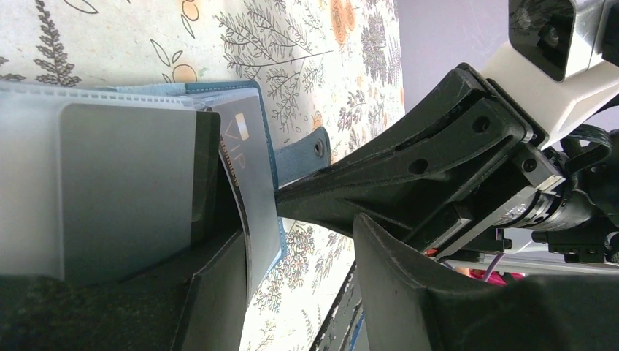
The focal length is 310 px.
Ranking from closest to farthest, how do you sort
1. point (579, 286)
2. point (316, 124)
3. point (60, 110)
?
point (579, 286) → point (60, 110) → point (316, 124)

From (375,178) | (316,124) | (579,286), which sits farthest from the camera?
(316,124)

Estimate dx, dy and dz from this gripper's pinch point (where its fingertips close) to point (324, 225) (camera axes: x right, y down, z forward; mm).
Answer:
(10, 9, 36)

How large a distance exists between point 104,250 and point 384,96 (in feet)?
1.50

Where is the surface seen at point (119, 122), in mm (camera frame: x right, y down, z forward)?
(-45, -13, 74)

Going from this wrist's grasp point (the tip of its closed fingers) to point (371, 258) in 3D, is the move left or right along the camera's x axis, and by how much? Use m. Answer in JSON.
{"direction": "right", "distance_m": 0.024}

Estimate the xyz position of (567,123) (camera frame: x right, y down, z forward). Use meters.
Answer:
(0.113, -0.024, 0.136)

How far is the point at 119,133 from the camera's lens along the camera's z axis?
0.07m

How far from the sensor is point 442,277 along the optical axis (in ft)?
0.24

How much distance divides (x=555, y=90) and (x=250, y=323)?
0.601ft

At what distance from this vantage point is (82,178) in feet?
0.22

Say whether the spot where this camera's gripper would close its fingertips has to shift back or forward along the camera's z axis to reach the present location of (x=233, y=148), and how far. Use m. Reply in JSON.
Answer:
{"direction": "back", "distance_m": 0.030}

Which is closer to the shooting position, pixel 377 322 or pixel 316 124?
pixel 377 322

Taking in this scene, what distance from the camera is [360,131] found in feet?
1.16

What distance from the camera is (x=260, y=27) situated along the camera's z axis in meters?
0.18

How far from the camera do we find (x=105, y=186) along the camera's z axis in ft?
0.24

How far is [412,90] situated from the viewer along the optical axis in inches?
26.64

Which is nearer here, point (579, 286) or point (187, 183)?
point (579, 286)

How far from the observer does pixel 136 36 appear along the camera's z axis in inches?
4.23

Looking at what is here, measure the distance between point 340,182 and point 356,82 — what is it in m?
0.21

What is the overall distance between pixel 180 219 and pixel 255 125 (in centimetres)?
6.1

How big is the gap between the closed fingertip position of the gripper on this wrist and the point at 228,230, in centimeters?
4.5

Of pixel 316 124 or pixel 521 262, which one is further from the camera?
pixel 521 262

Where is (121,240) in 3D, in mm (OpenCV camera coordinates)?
(-47, 15, 77)

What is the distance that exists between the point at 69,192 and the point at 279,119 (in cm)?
13.7

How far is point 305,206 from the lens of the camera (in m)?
0.17

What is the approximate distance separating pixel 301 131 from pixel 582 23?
15.4 centimetres
